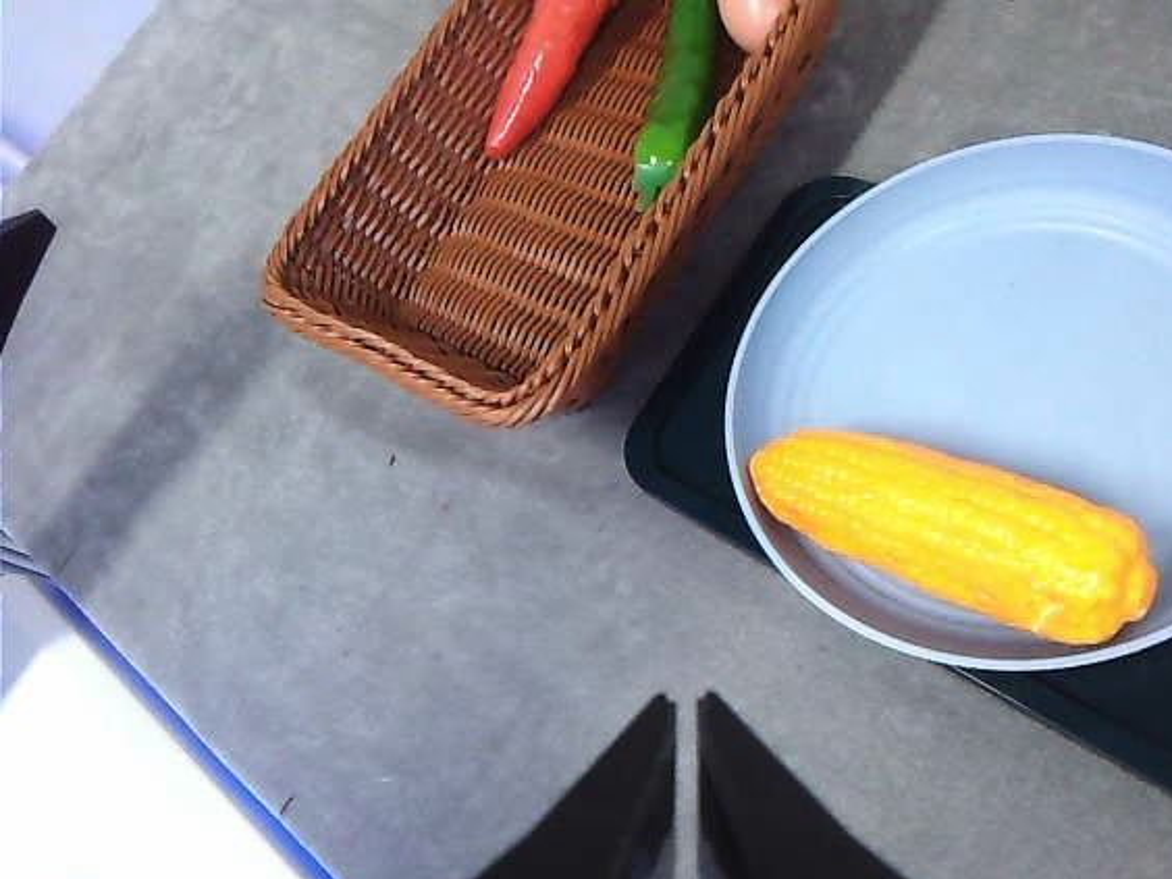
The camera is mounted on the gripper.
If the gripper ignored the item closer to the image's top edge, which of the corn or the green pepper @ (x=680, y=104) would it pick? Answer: the corn
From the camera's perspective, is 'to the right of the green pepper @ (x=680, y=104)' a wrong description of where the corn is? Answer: no
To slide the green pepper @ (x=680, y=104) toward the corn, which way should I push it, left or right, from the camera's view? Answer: right
